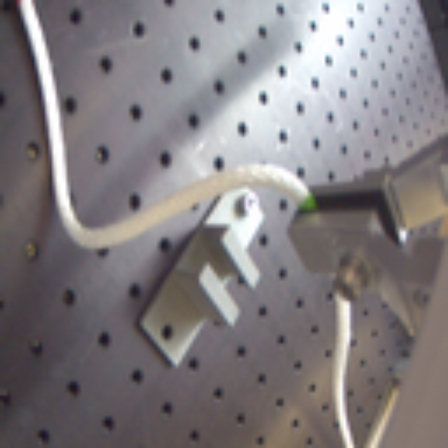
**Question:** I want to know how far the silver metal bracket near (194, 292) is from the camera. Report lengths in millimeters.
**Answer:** approximately 190 millimetres

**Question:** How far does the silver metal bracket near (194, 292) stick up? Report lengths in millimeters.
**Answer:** approximately 29 millimetres

